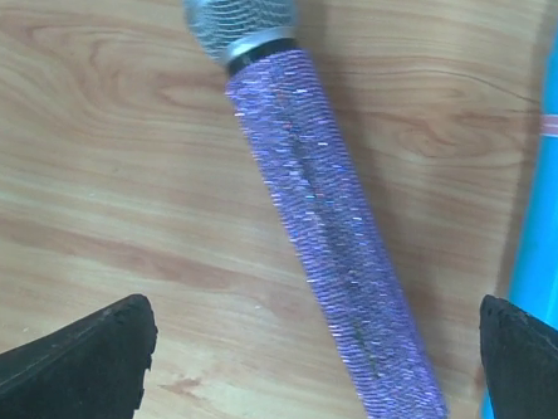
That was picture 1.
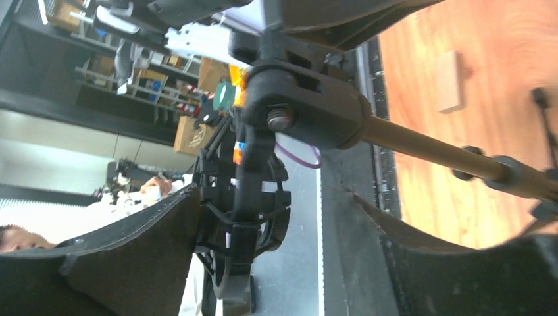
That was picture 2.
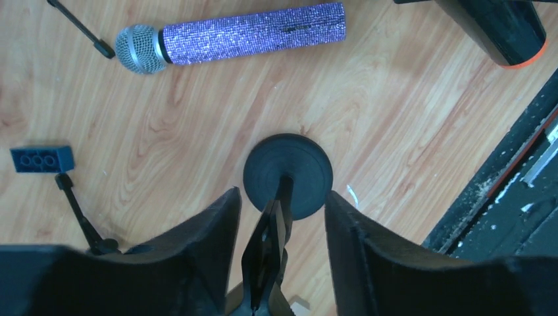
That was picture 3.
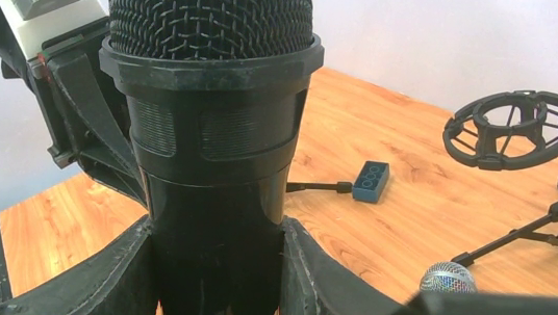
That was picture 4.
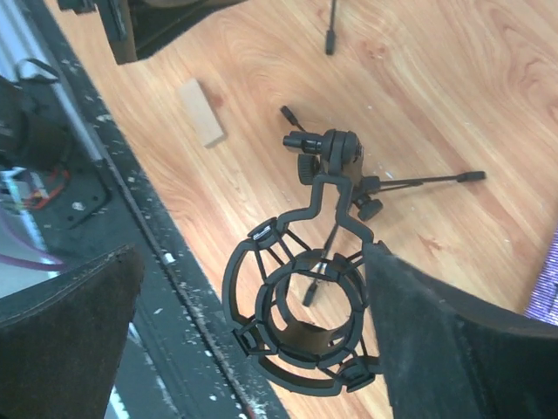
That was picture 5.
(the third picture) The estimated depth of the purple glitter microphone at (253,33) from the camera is 28 centimetres.
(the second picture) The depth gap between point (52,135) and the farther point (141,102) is 79 centimetres.
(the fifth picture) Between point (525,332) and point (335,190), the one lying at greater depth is point (335,190).
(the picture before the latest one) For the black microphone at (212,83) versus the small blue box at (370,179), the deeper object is the small blue box.
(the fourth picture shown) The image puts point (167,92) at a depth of 9 centimetres.
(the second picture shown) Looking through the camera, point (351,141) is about 12 centimetres away.
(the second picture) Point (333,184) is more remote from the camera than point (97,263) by 43 centimetres.
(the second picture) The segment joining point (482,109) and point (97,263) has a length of 38 centimetres.
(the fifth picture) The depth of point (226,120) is 40 centimetres.
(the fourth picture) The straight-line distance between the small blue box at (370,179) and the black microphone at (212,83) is 54 centimetres.
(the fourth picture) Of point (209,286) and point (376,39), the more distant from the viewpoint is point (376,39).
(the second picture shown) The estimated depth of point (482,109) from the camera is 31 centimetres.
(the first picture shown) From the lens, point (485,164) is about 25 centimetres away.
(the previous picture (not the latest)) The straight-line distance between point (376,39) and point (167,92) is 78 centimetres.
